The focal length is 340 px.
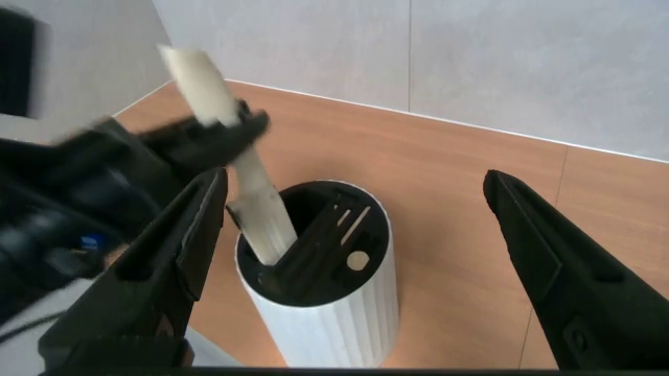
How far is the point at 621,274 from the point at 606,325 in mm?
14

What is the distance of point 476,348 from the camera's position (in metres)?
0.416

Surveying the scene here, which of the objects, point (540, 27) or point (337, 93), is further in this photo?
point (337, 93)

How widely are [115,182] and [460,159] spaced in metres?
0.606

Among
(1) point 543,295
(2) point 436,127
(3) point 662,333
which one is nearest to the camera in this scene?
(3) point 662,333

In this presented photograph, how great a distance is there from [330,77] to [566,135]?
1.699ft

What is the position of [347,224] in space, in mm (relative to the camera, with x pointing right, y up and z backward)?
(15, -38, -331)

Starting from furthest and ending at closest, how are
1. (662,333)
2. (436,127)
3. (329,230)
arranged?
(436,127)
(329,230)
(662,333)

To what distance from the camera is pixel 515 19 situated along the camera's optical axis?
0.563 metres

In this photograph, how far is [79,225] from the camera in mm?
188

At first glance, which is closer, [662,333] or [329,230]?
[662,333]

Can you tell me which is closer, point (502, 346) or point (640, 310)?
point (640, 310)

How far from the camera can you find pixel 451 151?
0.687 meters

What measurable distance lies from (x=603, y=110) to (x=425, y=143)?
1.003 feet

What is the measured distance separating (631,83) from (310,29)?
1.997 ft

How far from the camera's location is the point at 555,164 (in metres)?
0.628

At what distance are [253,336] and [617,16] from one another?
69.3 centimetres

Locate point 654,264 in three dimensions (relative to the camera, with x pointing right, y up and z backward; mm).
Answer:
(442, -110, -465)

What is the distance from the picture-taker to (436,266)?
0.505 metres

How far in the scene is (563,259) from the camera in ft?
0.267

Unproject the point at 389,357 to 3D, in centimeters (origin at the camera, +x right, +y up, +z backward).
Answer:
(7.0, -21.3, -41.9)

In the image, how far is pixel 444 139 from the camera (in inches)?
28.25

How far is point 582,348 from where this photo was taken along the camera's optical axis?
75 mm
